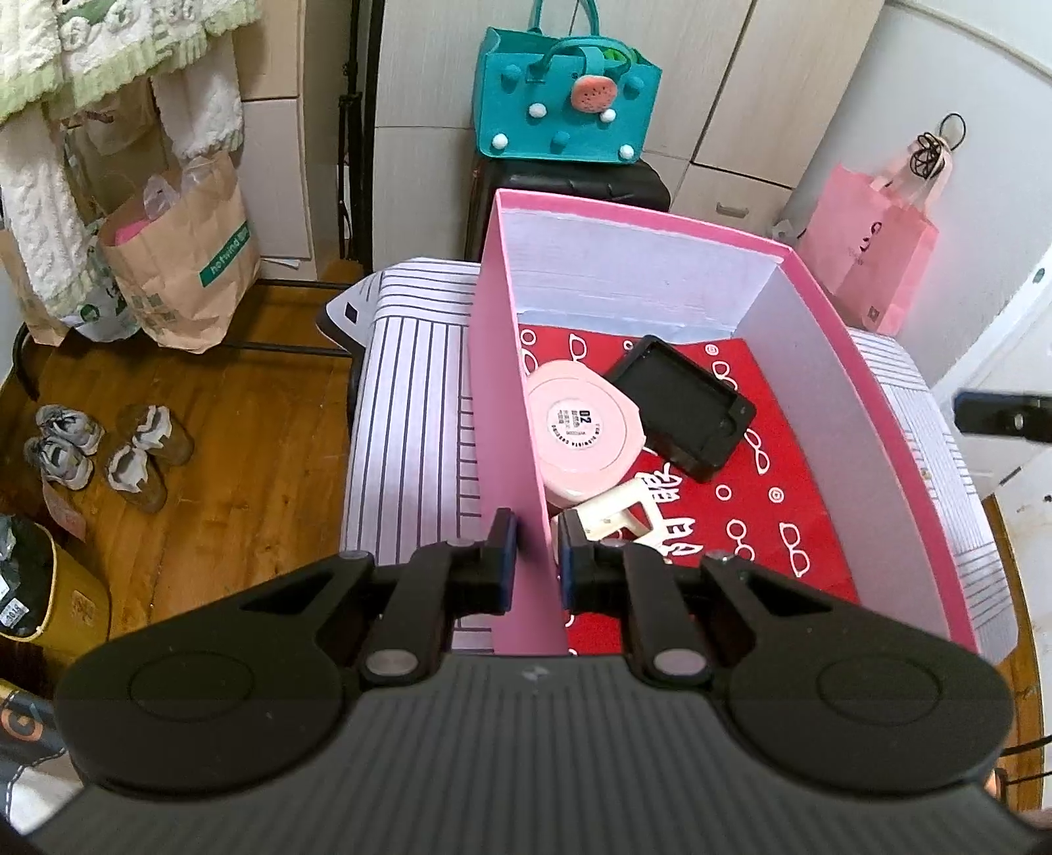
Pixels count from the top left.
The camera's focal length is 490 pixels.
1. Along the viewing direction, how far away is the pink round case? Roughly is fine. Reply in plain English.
I'd say 0.25 metres.
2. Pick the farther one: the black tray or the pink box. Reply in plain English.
That would be the black tray.
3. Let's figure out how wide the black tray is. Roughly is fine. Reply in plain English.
It's about 0.09 metres across.
